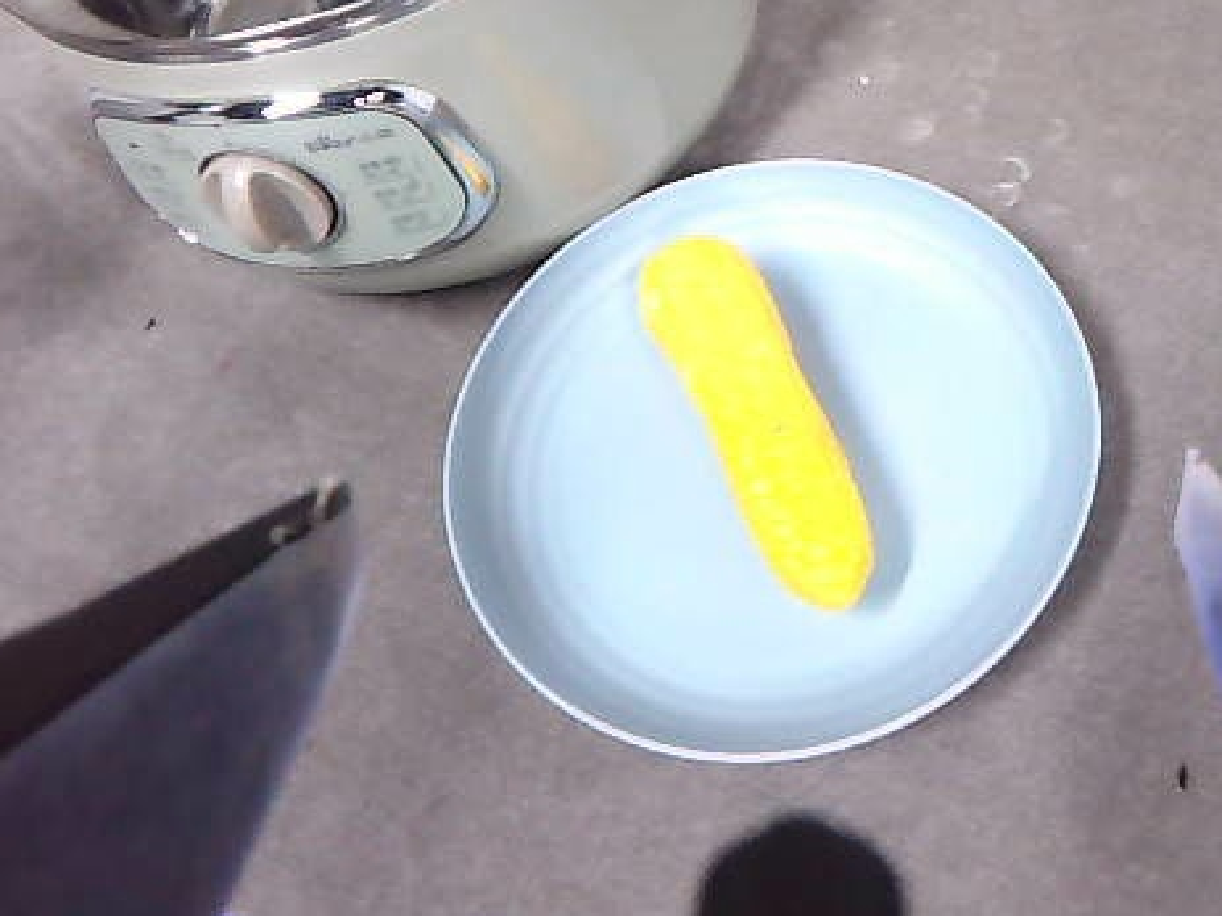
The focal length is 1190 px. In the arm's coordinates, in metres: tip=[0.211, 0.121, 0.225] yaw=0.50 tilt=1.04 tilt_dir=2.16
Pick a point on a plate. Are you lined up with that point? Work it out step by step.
Plate: at (616, 579)
Where the gripper would land, going straight down: (892, 902)
Offset right in the picture ≈ -0.079 m
Offset up in the picture ≈ 0.087 m
Picture right, in the arm's axes = (cos(yaw), sin(yaw)) = (cos(0.50), sin(0.50)) = (0.878, 0.479)
Picture up, in the arm's axes = (-sin(yaw), cos(yaw)) = (-0.479, 0.878)
Move = offset right × picture right + offset up × picture up = -0.079 × (0.878, 0.479) + 0.087 × (-0.479, 0.878) = (-0.111, 0.039) m
Target = tip + move = (0.211, 0.121) + (-0.111, 0.039) = (0.100, 0.160) m
Length of the move = √((-0.111)² + 0.039²) = 0.118 m
Lined up (within 0.02 m)? 0.118 ≥ 0.02, so no
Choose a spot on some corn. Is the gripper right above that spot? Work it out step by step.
Corn: at (711, 312)
Where the gripper would land, going straight down: (892, 902)
Offset right in the picture ≈ -0.046 m
Offset up in the picture ≈ 0.156 m
Picture right, in the arm's axes = (cos(yaw), sin(yaw)) = (cos(0.50), sin(0.50)) = (0.878, 0.479)
Picture up, in the arm's axes = (-sin(yaw), cos(yaw)) = (-0.479, 0.878)
Move = offset right × picture right + offset up × picture up = -0.046 × (0.878, 0.479) + 0.156 × (-0.479, 0.878) = (-0.115, 0.115) m
Target = tip + move = (0.211, 0.121) + (-0.115, 0.115) = (0.096, 0.236) m
Length of the move = √((-0.115)² + 0.115²) = 0.163 m
Lined up (within 0.02 m)? 0.163 ≥ 0.02, so no
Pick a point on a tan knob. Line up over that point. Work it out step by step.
Tan knob: at (270, 201)
Where the gripper would land, going straight down: (892, 902)
Offset right in the picture ≈ -0.174 m
Offset up in the picture ≈ 0.177 m
Picture right, in the arm's axes = (cos(yaw), sin(yaw)) = (cos(0.50), sin(0.50)) = (0.878, 0.479)
Picture up, in the arm's axes = (-sin(yaw), cos(yaw)) = (-0.479, 0.878)
Move = offset right × picture right + offset up × picture up = -0.174 × (0.878, 0.479) + 0.177 × (-0.479, 0.878) = (-0.238, 0.072) m
Target = tip + move = (0.211, 0.121) + (-0.238, 0.072) = (-0.027, 0.193) m
Length of the move = √((-0.238)² + 0.072²) = 0.249 m
Lined up before moving (within 0.02 m)? 0.249 ≥ 0.02, so no
